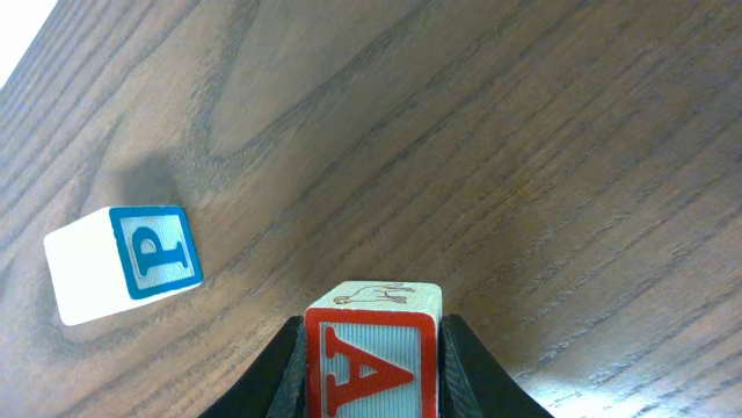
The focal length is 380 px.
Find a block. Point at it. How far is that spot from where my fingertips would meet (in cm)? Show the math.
Where the fingertips would meet: pixel (366, 345), depth ≈ 9.5 cm
Block: pixel (122, 259), depth ≈ 11.0 cm
Forward = object depth - fingertip depth = 11.0 - 9.5 = 1.5 cm
Right of the fingertips ≈ -7.2 cm
Down from the fingertips ≈ -2.0 cm
Distance = √(forward² + right² + down²) = √(1.5² + (-7.2)² + (-2.0)²) = 7.6 cm
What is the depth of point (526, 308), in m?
0.101
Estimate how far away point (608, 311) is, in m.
0.094
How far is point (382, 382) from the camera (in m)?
0.078
